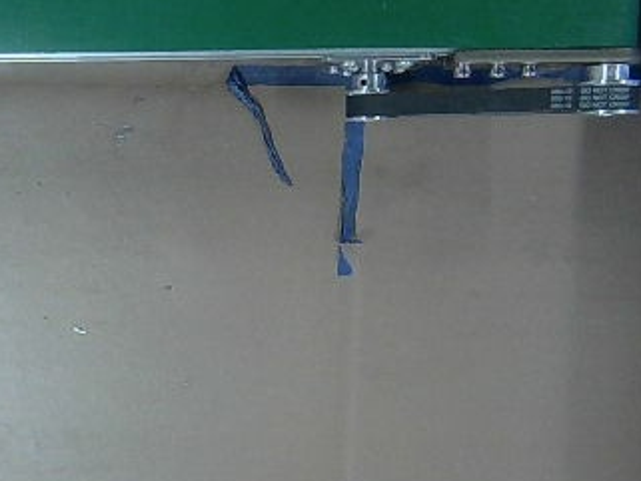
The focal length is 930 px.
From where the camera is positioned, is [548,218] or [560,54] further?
[548,218]

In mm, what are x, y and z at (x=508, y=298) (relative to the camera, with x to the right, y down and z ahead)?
(96, 30, 496)

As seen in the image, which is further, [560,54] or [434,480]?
[434,480]

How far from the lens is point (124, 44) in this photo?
404 mm

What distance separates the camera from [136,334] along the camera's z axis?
485 mm

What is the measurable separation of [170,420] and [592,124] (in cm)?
26.5

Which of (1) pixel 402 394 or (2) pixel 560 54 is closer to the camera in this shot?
(2) pixel 560 54

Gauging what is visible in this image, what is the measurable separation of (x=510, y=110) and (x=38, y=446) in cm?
29.4

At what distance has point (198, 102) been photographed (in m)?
0.478

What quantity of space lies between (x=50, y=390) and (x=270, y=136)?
0.179 meters

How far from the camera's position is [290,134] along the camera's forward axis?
1.583ft

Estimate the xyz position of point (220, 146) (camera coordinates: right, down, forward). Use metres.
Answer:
(-0.052, -0.048, 0.480)

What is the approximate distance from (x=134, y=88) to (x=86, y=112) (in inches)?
1.09

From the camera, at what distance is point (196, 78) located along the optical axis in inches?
18.78

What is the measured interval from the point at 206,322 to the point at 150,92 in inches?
4.83

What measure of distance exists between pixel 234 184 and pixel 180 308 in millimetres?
71

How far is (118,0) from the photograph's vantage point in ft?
1.323

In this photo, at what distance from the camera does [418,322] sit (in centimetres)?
49.4

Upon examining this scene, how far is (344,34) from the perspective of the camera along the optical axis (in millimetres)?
410

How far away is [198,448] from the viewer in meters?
0.491

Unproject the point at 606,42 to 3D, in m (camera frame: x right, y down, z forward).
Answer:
(0.119, -0.083, 0.416)
